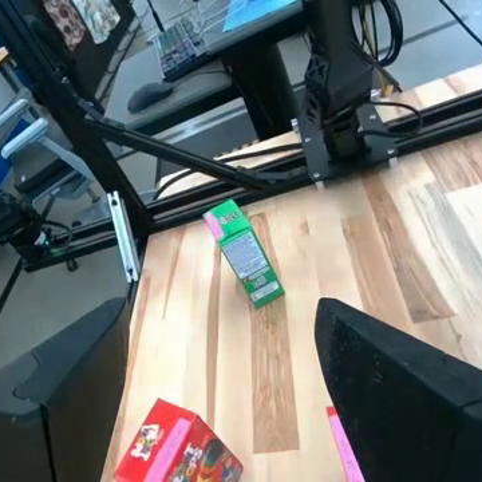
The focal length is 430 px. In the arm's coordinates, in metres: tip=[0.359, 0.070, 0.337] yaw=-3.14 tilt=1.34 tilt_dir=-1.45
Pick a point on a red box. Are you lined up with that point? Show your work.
Red box: at (177, 453)
Going straight down, the gripper lands: below the image
Gap right in the image ≈ -0.124 m
Gap up in the image ≈ 0.103 m
Image right, in the arm's axes = (cos(yaw), sin(yaw)) = (cos(-3.14), sin(-3.14)) = (-1.000, -0.002)
Image up, in the arm's axes = (-sin(yaw), cos(yaw)) = (0.002, -1.000)
Move = gap right · image right + gap up · image up = -0.124 · (-1.000, -0.002) + 0.103 · (0.002, -1.000) = (0.124, -0.103) m
Goal = tip + move = (0.359, 0.070) + (0.124, -0.103) = (0.483, -0.033) m
Distance to move = √(0.124² + (-0.103)²) = 0.161 m
Lined up (within 0.02 m)? 0.161 ≥ 0.02, so no
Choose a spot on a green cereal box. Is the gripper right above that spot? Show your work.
Green cereal box: at (228, 222)
Going straight down, the gripper lands: below the image
Gap right in the image ≈ -0.048 m
Gap up in the image ≈ 0.356 m
Image right, in the arm's axes = (cos(yaw), sin(yaw)) = (cos(-3.14), sin(-3.14)) = (-1.000, -0.002)
Image up, in the arm's axes = (-sin(yaw), cos(yaw)) = (0.002, -1.000)
Move = gap right · image right + gap up · image up = -0.048 · (-1.000, -0.002) + 0.356 · (0.002, -1.000) = (0.049, -0.356) m
Goal = tip + move = (0.359, 0.070) + (0.049, -0.356) = (0.408, -0.286) m
Distance to move = √(0.049² + (-0.356)²) = 0.359 m
Lined up (within 0.02 m)? 0.359 ≥ 0.02, so no
